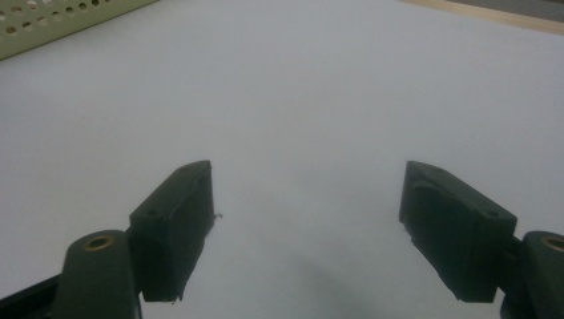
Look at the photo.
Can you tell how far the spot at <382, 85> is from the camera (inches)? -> approx. 9.6 inches
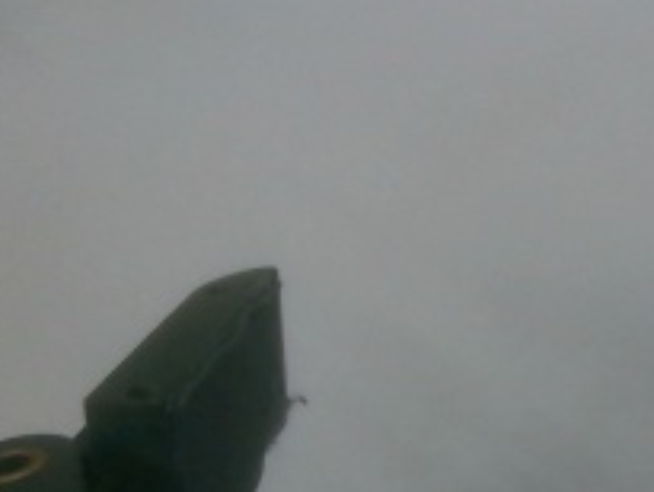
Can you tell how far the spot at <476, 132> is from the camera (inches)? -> approx. 8.6 inches
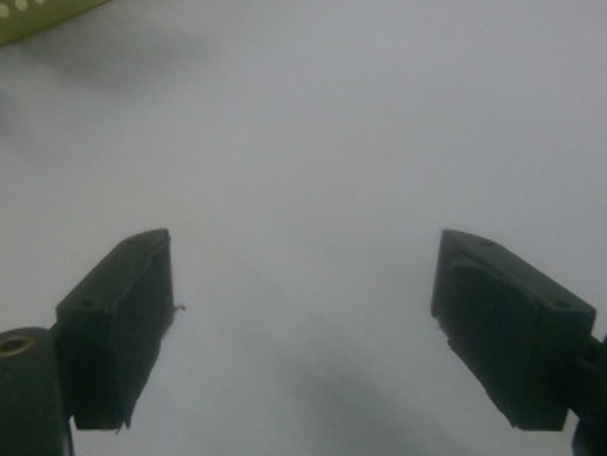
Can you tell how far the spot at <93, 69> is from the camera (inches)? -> approx. 10.7 inches
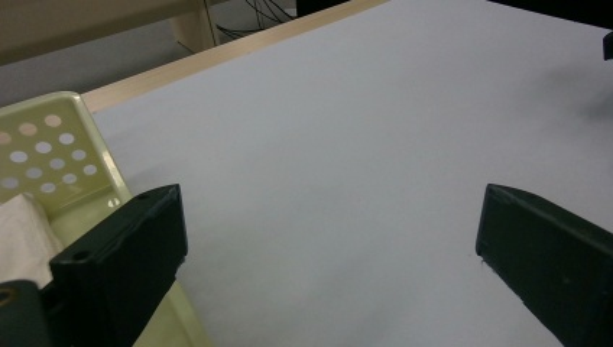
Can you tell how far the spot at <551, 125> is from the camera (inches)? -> approx. 11.7 inches
